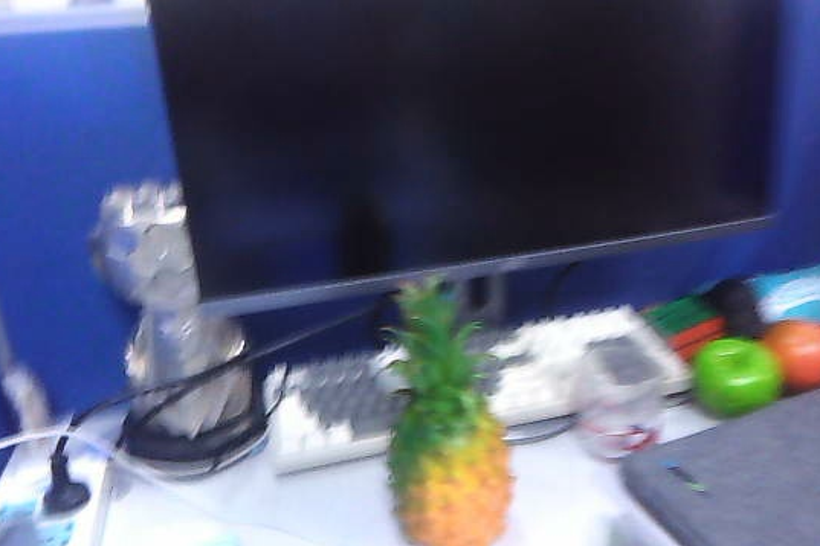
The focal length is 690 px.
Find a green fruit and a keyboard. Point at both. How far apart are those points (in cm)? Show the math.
Green fruit: pixel (735, 372), depth ≈ 68.3 cm
Keyboard: pixel (335, 417), depth ≈ 69.8 cm
Offset in the image plane ≈ 39.6 cm
Depth offset = 69.8 - 68.3 = 1.5 cm
Total distance = √(offset in the image plane² + depth offset²) = √(39.6² + 1.5²) = 39.6 cm
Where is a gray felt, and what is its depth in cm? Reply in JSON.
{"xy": [776, 523], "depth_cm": 54.0}
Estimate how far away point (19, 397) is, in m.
0.736
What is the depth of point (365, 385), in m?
0.736
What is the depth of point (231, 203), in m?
0.603
